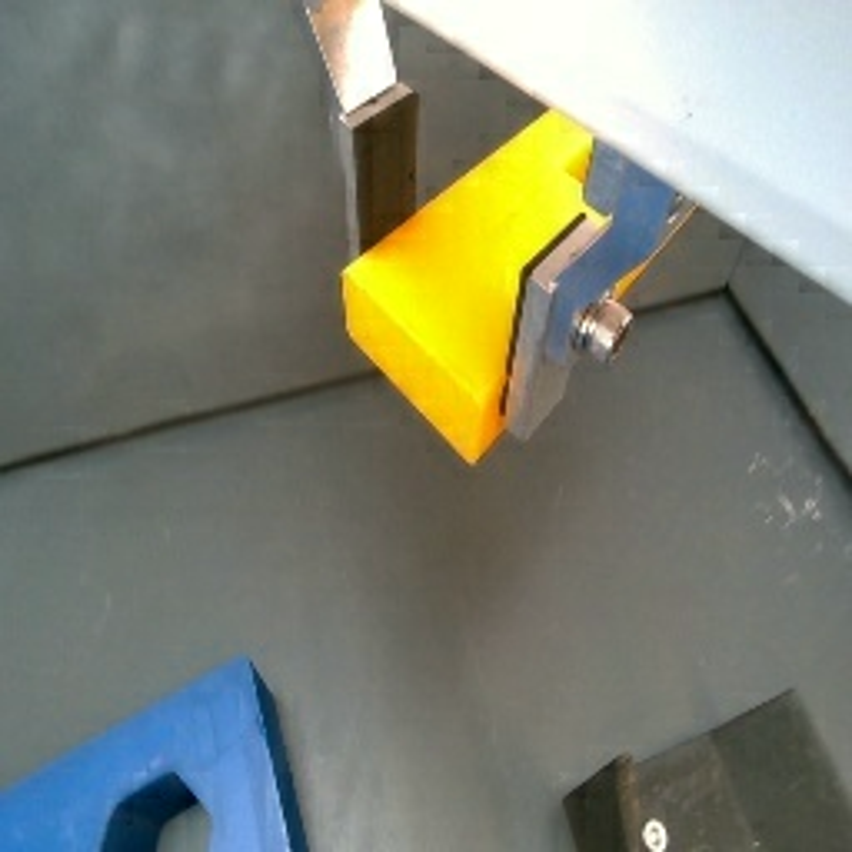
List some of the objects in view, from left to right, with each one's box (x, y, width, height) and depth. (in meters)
- blue plastic part: [0, 659, 306, 193], 0.205 m
- blue plastic part: [546, 140, 130, 223], 0.100 m

